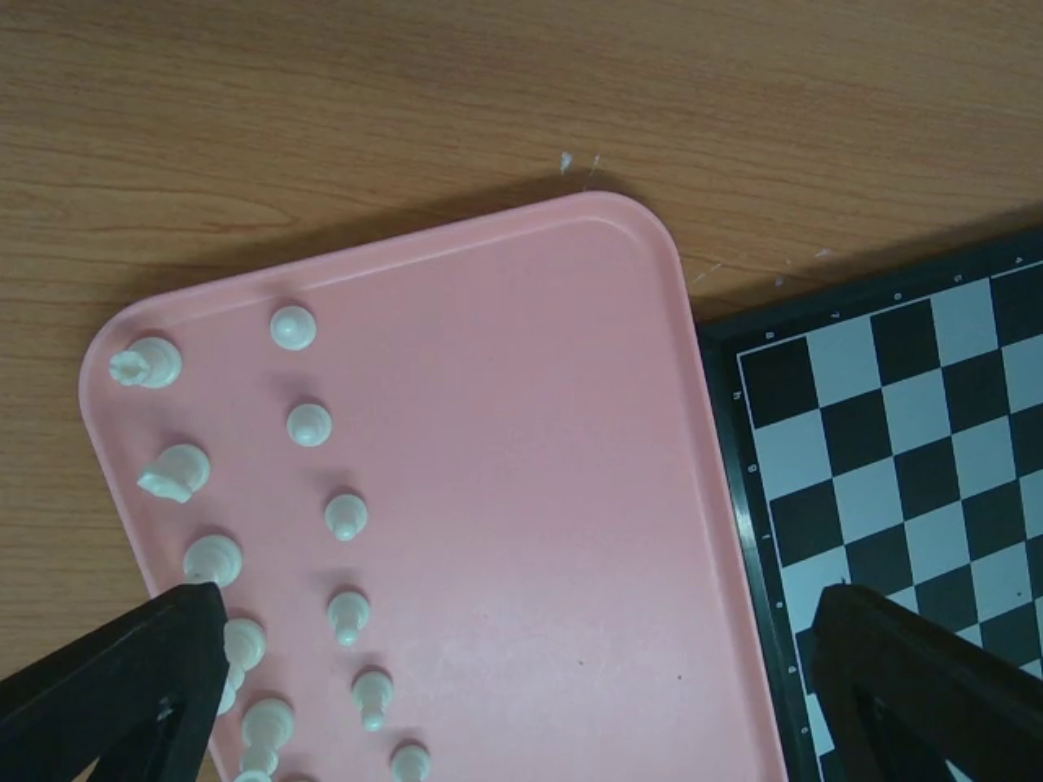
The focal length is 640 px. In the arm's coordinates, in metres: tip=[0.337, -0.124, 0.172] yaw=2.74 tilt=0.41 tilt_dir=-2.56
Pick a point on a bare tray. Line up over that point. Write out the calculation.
Bare tray: pixel (522, 456)
Spot straight below the gripper: (423, 447)
Error right in the image ≈ 0.039 m
Error up in the image ≈ -0.005 m
Image right, in the arm's axes = (cos(yaw), sin(yaw)) = (cos(2.74), sin(2.74)) = (-0.920, 0.391)
Image up, in the arm's axes = (-sin(yaw), cos(yaw)) = (-0.391, -0.920)
Move = error right · image right + error up · image up = 0.039 · (-0.920, 0.391) + (-0.005) · (-0.391, -0.920) = (-0.034, 0.020) m
Goal = tip + move = (0.337, -0.124) + (-0.034, 0.020) = (0.303, -0.104) m
Distance to move = √((-0.034)² + 0.020²) = 0.039 m
Lined up to begin with (within 0.02 m)? 0.039 ≥ 0.02, so no
